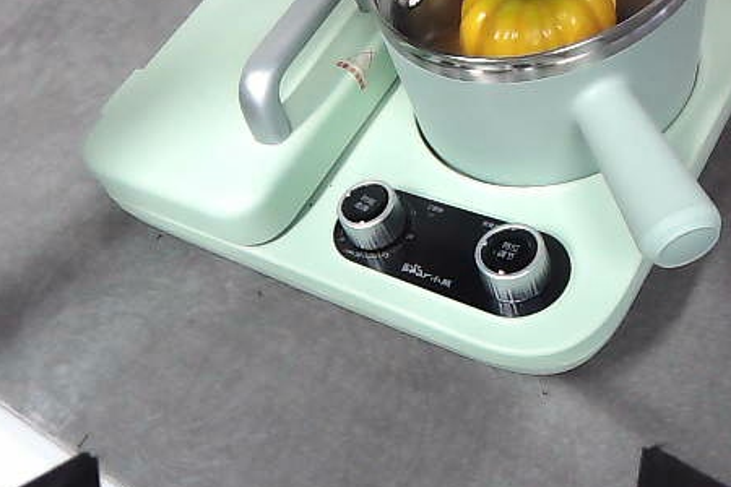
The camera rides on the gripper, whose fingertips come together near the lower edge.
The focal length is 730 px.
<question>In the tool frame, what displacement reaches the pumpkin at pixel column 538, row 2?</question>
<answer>8.6 centimetres right / 7.8 centimetres up / 29.8 centimetres forward</answer>
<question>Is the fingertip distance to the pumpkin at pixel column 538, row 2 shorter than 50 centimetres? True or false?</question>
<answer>True</answer>
